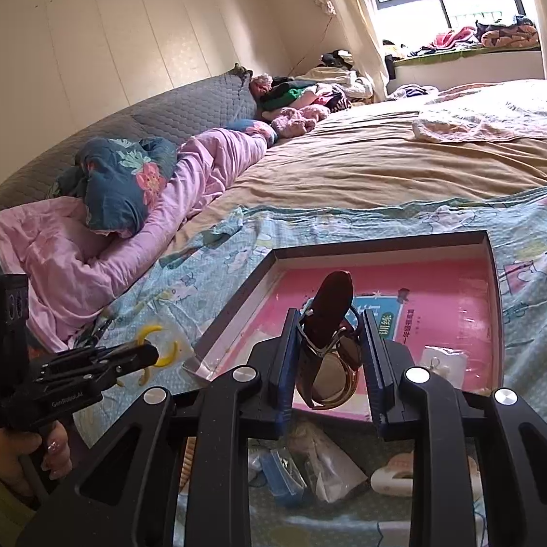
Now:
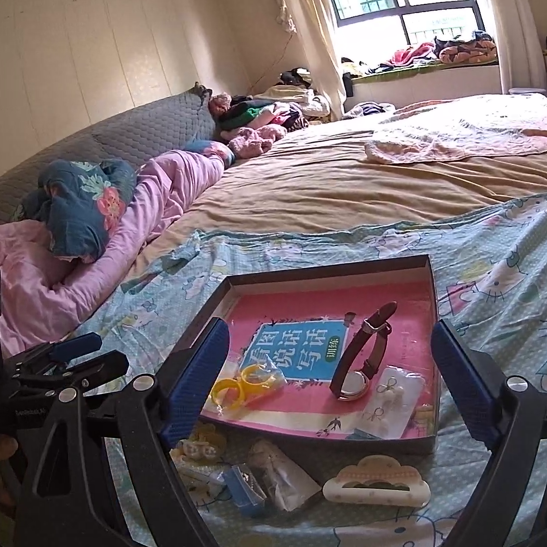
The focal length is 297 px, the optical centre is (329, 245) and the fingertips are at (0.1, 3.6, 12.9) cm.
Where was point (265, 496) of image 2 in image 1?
[305, 484]
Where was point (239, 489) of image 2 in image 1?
[276, 476]
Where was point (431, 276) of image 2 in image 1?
[490, 253]
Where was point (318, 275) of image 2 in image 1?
[369, 250]
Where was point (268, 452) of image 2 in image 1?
[312, 436]
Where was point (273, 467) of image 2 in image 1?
[317, 453]
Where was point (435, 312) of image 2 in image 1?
[496, 290]
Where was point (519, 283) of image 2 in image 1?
out of view
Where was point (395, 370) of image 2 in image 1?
[438, 350]
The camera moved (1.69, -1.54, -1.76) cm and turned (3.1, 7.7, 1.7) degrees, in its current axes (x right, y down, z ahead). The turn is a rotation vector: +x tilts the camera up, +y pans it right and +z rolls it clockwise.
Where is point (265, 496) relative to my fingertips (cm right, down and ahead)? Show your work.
In image 1: (305, 484)
Lens distortion: too large to triangulate
Depth by eye ≈ 16.0 cm
Right of the camera ≈ -4.8 cm
Down from the camera ≈ 19.0 cm
From the fingertips = (right, down, depth) − fingertips = (-4.8, 19.0, 16.0) − (0.1, 3.6, 12.9) = (-4.9, 15.4, 3.1) cm
Is that point where the fingertips would close? no
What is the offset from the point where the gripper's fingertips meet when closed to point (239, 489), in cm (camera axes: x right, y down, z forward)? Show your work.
In image 1: (276, 476)
Lens distortion: too large to triangulate
Depth by eye ≈ 16.4 cm
Right of the camera ≈ -7.1 cm
Down from the camera ≈ 19.0 cm
From the fingertips = (right, down, depth) − fingertips = (-7.1, 19.0, 16.4) − (0.1, 3.6, 12.9) = (-7.2, 15.4, 3.5) cm
Is that point where the fingertips would close? no
